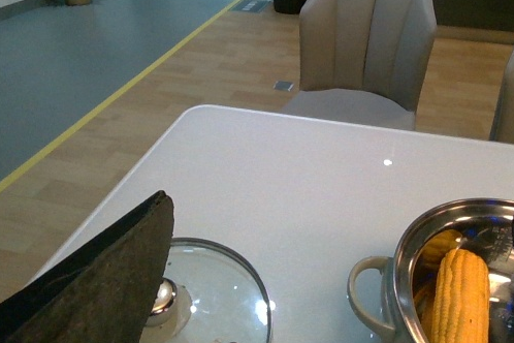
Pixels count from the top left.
Seen from the wrist camera, the lid at (218,323) is offset from the fingertips by 3.9 in to the left.
Seen from the wrist camera, the corn at (461,305) is offset from the fingertips by 5.0 in to the right.
The separation between the fingertips and the pot at (480,222) measures 14.3 in.
The remaining forward travel before the fingers are even with the lid at (218,323) is 7.7 in.
The forward offset of the corn at (461,305) from the gripper's fingertips along the gripper's pointing direction is 5.9 in.
